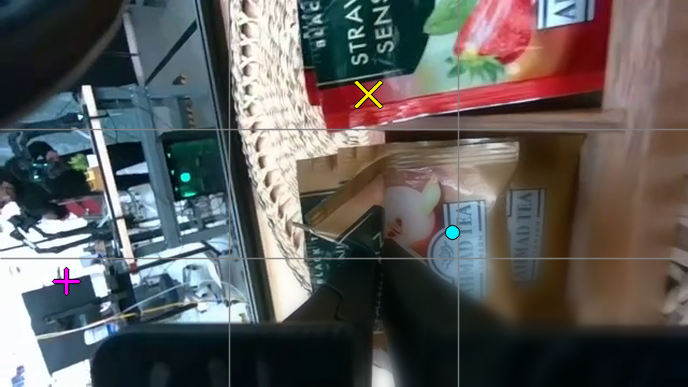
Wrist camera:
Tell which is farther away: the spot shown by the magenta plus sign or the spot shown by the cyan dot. spot shown by the magenta plus sign
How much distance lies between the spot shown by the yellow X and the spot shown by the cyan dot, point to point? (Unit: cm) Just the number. 4.9
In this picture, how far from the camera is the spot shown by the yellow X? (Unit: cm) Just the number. 8.9
